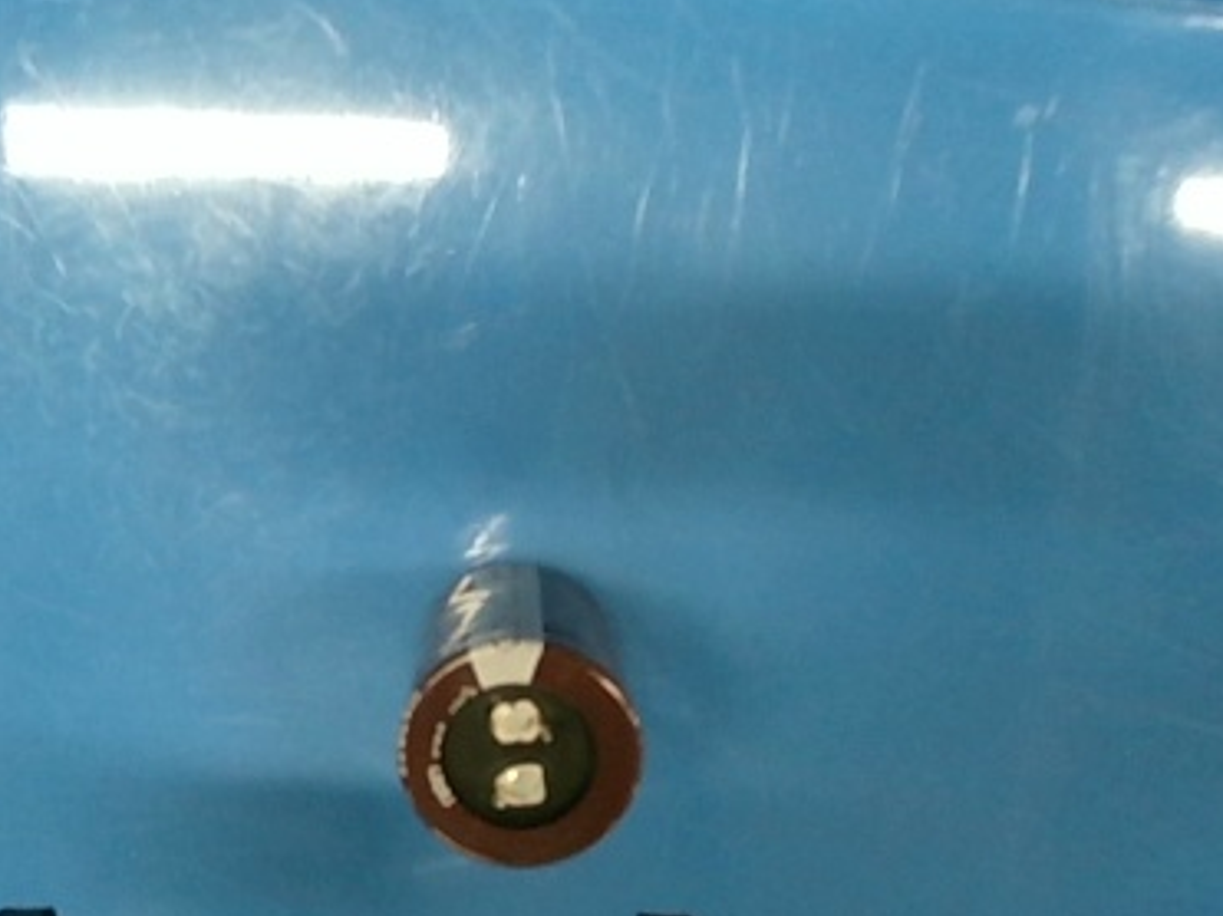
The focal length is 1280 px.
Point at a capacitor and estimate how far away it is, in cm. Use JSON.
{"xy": [519, 746], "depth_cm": 15.9}
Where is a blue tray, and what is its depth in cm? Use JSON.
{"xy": [136, 199], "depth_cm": 18.9}
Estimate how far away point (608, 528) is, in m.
0.19
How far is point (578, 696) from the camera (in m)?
0.16
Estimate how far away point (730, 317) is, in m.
0.19
